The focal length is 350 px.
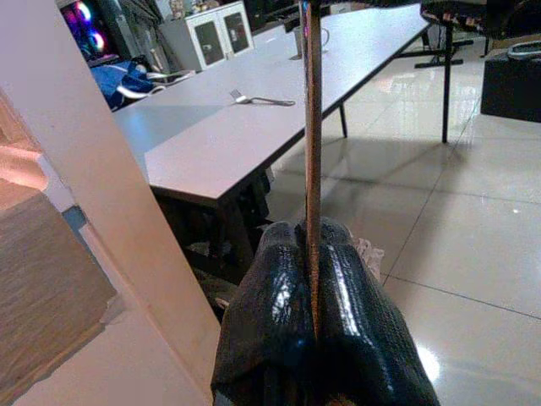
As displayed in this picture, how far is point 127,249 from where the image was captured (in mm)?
497

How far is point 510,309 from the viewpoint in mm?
964

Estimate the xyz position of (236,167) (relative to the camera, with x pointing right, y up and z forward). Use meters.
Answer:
(-0.054, 0.053, 0.527)

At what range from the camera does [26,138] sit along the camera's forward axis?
15.62 inches

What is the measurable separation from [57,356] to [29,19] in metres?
0.407

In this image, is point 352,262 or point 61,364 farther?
point 61,364

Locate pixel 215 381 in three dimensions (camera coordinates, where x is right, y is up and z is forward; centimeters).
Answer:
(-1.0, -3.2, 6.1)

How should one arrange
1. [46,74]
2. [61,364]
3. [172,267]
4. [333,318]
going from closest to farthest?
[333,318]
[46,74]
[61,364]
[172,267]

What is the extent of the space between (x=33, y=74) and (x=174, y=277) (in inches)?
13.76

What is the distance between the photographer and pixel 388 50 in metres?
0.915

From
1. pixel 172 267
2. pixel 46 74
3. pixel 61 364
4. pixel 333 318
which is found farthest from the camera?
pixel 172 267

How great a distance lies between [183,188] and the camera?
501 mm

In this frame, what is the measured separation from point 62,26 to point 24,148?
15.4 centimetres

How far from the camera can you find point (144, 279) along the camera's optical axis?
529 mm

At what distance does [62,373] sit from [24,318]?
0.365 feet

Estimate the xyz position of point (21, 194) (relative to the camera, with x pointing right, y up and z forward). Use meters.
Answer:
(-0.290, 0.008, 0.398)

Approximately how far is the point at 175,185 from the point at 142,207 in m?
0.058

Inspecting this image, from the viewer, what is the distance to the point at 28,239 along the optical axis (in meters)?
0.390

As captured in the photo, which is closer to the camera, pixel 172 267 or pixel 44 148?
pixel 44 148

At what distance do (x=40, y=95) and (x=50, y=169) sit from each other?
0.274 feet

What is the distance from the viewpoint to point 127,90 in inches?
43.02

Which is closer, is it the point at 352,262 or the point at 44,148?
the point at 352,262

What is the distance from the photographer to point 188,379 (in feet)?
2.163
